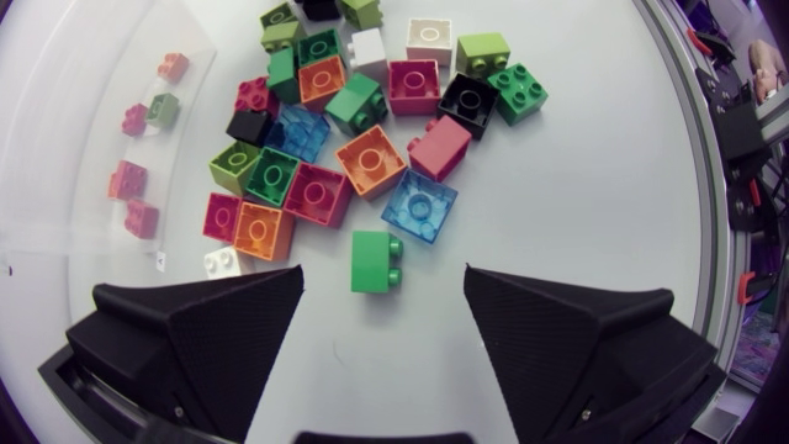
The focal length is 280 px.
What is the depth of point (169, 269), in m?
0.195
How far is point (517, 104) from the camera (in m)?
0.153
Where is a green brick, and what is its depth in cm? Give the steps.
Pixel: (374, 262)
Endpoints: (375, 293), (377, 231)
Size in the image = √((377 - 375)² + (293 - 231)²) = 62 px
Real size ≈ 3.1 cm
Depth = focal length × real size / size in the image = 280 × 3.1 / 62 = 14.0 cm
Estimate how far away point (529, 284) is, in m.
0.071
